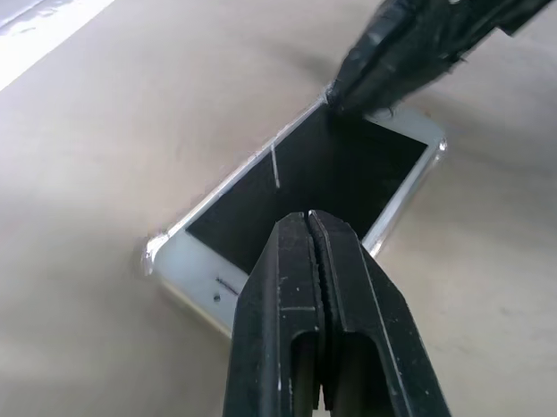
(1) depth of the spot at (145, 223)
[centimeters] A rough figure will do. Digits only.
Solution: 12
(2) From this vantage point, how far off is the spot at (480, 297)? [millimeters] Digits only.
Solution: 107
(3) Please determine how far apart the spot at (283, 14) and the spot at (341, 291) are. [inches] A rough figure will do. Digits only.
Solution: 7
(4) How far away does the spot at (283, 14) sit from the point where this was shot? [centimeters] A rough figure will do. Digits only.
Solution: 19
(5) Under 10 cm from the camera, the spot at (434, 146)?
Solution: No
